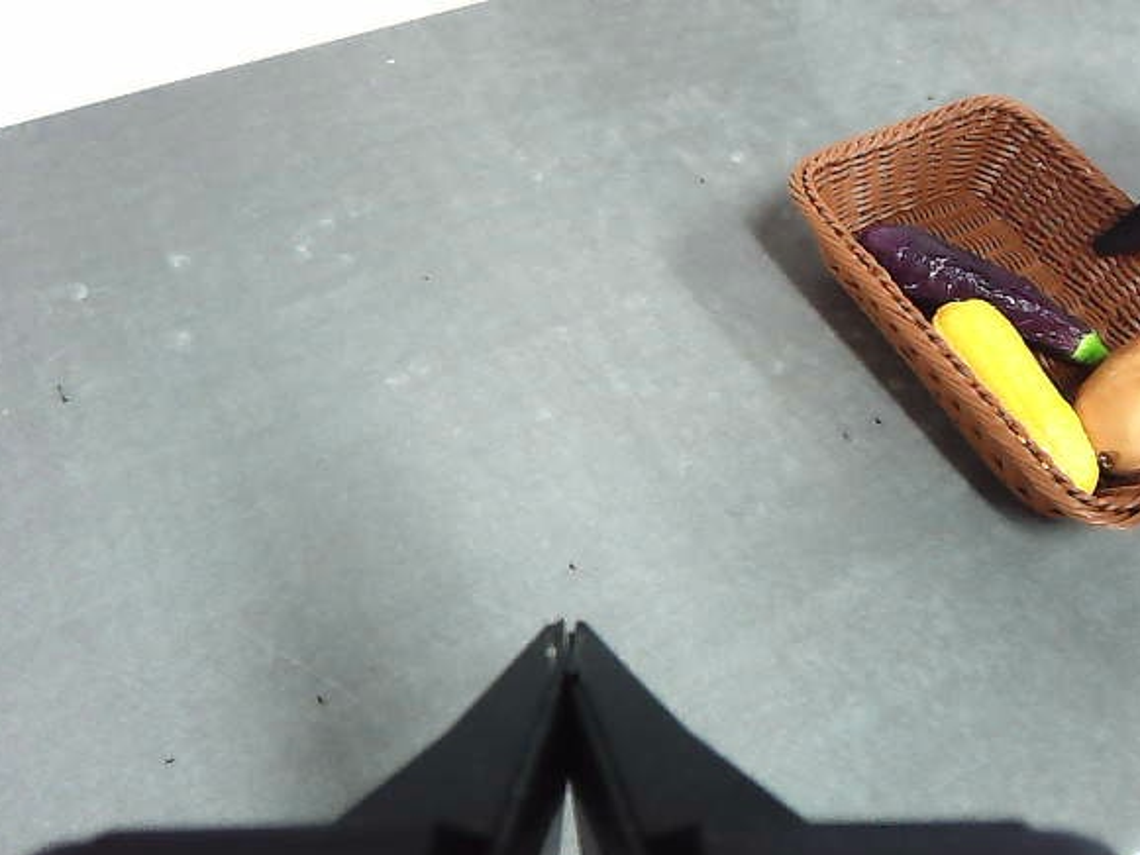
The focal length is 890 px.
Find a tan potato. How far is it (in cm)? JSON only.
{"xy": [1129, 401], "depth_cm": 49.1}
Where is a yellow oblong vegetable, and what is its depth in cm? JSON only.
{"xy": [972, 328], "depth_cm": 51.7}
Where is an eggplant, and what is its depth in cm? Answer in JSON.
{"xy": [936, 273], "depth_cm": 55.4}
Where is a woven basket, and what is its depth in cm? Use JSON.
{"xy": [980, 171], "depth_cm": 62.9}
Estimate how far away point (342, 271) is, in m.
0.602
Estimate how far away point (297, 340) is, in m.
0.568
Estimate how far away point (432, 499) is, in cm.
50.7
